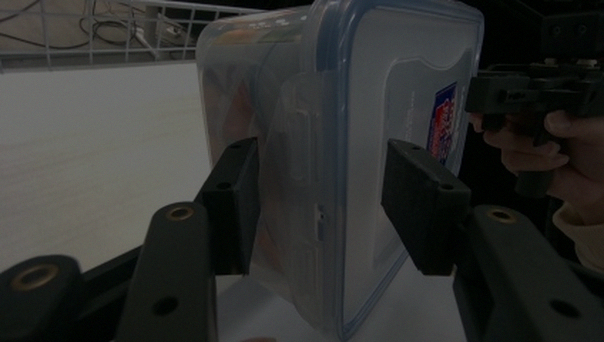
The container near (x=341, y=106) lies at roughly 9.9 centimeters from the camera.
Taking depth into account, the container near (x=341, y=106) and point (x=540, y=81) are 18.3 centimeters apart.
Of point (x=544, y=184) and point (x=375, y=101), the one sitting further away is point (x=544, y=184).
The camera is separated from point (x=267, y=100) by 12.2 centimeters.
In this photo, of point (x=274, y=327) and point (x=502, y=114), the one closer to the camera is point (x=502, y=114).
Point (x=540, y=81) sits 20.3 centimeters from the camera.
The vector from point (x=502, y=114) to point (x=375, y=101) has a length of 18.7 centimeters.
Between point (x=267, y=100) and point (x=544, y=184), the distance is 27.7 centimeters.
